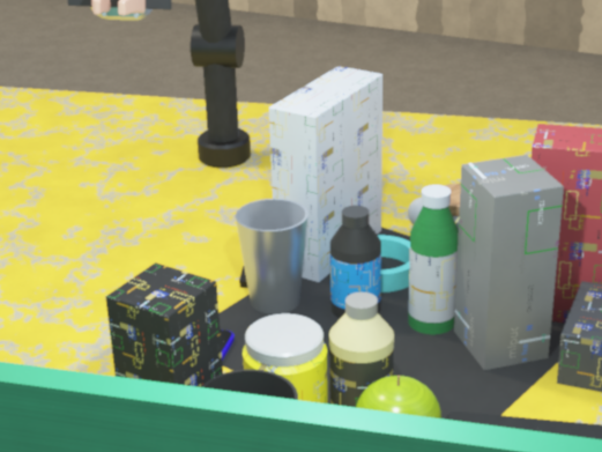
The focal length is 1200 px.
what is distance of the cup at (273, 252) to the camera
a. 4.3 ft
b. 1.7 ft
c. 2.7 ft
a.
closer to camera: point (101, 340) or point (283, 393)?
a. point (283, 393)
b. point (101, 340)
a.
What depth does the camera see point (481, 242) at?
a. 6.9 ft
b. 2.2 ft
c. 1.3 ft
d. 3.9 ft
d.
